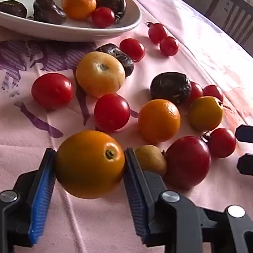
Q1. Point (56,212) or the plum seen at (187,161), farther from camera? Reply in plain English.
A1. Depth comparison of point (56,212) and the plum seen at (187,161): the farther is the plum seen at (187,161).

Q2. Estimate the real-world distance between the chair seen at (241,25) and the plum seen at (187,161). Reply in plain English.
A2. In the real scene, the chair seen at (241,25) and the plum seen at (187,161) are separated by 99.9 centimetres, point to point.

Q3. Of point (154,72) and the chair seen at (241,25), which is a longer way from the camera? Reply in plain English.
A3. Between point (154,72) and the chair seen at (241,25), the greater distance from the camera belongs to the chair seen at (241,25).

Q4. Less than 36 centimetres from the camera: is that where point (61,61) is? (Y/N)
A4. Y

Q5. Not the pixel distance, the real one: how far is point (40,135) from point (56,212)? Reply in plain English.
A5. distance from point (40,135) to point (56,212) is roughly 5.9 centimetres

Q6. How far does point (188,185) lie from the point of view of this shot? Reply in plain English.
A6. The range from the camera to point (188,185) is 16.3 centimetres.

